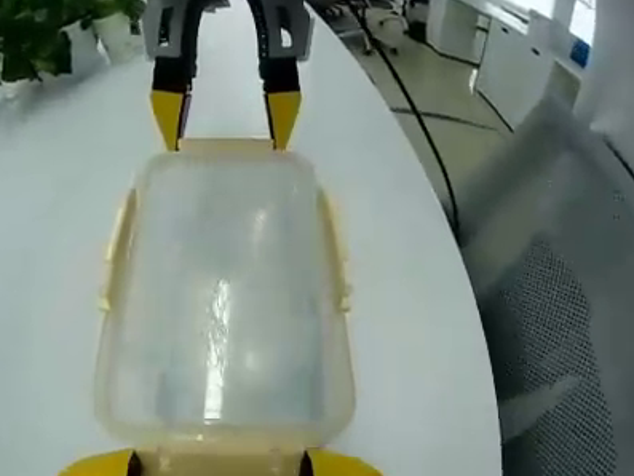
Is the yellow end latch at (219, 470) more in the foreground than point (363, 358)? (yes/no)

yes

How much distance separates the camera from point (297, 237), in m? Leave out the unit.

0.238

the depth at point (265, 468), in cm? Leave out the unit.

10.0

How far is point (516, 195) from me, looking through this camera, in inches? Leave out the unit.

11.0

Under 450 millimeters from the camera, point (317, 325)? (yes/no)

yes

